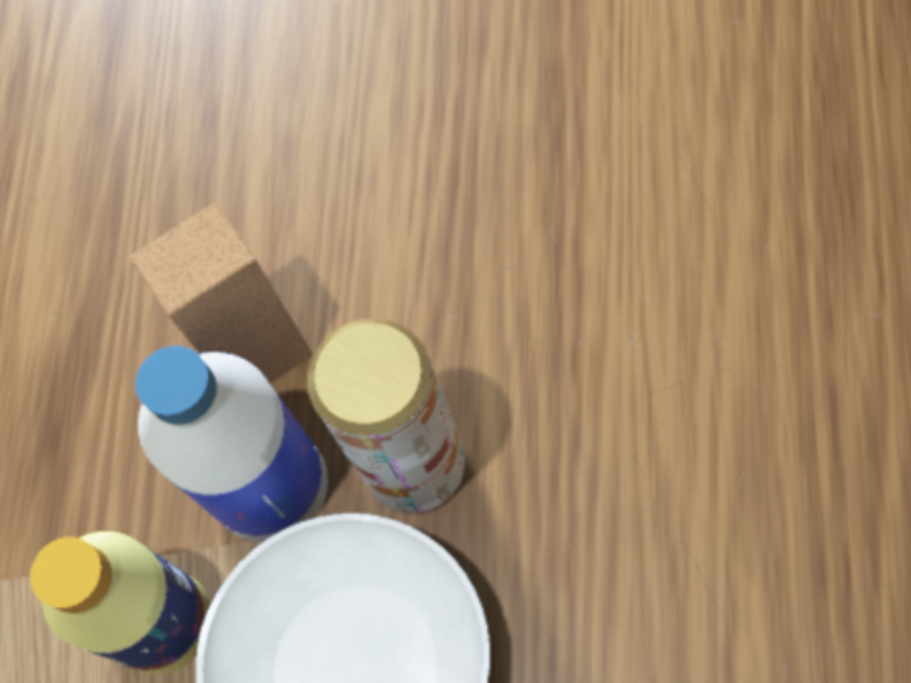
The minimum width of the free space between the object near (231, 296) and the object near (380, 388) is 5.9 centimeters.
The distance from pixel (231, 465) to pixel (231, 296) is 8.7 centimeters.
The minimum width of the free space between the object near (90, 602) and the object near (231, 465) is 3.0 centimeters.
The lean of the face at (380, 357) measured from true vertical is 90 degrees.
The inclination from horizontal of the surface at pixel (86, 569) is 0 degrees.
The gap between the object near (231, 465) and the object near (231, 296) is 1.8 centimeters.
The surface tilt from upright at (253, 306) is 0 degrees.
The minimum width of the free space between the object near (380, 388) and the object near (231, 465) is 2.0 centimeters.
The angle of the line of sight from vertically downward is 24 degrees.
